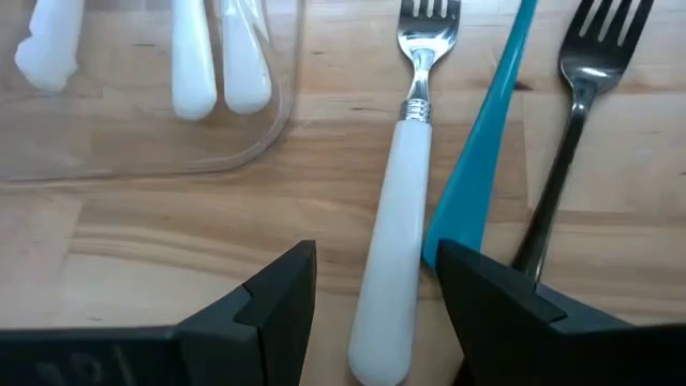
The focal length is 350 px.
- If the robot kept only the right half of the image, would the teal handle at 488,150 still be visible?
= yes
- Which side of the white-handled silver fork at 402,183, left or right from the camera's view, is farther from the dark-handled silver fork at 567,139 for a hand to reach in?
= left
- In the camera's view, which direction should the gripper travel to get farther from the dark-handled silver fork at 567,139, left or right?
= left
